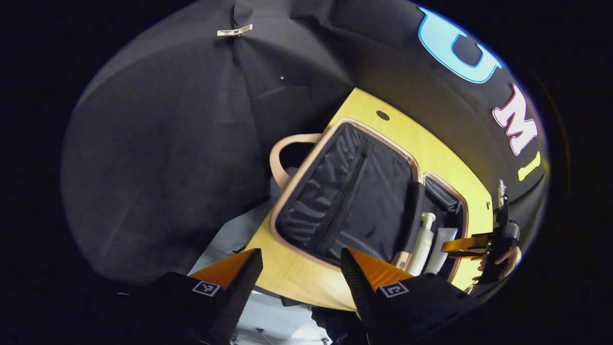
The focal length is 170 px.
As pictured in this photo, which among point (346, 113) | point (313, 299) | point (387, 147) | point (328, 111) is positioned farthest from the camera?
point (328, 111)

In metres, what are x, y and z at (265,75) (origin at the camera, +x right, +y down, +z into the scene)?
(-0.131, -0.362, 0.435)

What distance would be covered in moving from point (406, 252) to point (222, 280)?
0.876ft

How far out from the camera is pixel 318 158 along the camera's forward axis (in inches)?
10.55

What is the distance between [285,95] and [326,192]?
490 millimetres

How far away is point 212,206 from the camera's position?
630mm

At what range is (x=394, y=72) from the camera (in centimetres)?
38.4

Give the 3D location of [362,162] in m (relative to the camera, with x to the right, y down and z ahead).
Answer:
(0.108, -0.022, 0.299)

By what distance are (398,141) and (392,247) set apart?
0.378 metres

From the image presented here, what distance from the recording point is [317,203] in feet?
0.795

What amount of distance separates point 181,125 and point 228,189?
384 millimetres

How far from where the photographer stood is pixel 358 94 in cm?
54.9

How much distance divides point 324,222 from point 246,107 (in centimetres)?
44.5

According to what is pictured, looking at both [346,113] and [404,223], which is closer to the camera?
[404,223]

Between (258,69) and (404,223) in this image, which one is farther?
(258,69)

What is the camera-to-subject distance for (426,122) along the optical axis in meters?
0.495

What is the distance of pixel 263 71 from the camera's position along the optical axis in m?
0.419

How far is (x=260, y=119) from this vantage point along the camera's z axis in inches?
22.36

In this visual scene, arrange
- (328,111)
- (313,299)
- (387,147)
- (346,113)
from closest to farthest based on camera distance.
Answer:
(313,299), (387,147), (346,113), (328,111)

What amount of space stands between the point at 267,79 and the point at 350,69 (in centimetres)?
30.3

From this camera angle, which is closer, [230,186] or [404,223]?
[404,223]

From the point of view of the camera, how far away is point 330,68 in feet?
1.567

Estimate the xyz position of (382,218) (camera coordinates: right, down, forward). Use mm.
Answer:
(131, 88, 249)
